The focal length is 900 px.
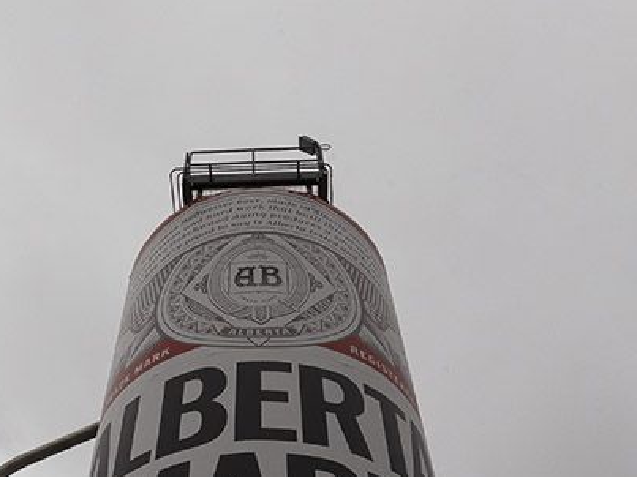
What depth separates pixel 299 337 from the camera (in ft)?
44.3

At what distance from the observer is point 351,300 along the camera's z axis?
1489cm

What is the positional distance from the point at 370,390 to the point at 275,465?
7.95 feet

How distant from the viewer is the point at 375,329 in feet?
48.6

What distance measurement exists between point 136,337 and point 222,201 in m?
3.61

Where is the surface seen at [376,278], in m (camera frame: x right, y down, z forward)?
(1.05, 0.78, 16.60)

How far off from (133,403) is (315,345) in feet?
9.42

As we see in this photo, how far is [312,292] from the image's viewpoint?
572 inches

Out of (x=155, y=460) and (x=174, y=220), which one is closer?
(x=155, y=460)

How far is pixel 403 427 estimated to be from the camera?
13.2m

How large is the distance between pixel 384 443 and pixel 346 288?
340 centimetres

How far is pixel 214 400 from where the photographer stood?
12270mm

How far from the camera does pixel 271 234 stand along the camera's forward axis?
1582cm

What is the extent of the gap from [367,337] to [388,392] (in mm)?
1120

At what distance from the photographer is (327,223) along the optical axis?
55.6 ft

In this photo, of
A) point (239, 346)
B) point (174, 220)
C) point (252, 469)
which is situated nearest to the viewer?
point (252, 469)

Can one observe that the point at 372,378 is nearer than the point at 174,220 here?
Yes

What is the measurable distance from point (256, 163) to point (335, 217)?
5131 millimetres

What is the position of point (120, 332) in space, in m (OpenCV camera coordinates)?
(-3.51, 1.68, 15.56)

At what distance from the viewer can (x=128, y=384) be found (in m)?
13.6

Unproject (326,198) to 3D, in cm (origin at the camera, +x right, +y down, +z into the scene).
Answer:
(15, -88, 2156)

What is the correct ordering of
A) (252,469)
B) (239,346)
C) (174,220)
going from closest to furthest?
(252,469), (239,346), (174,220)

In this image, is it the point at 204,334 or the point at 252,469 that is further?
the point at 204,334
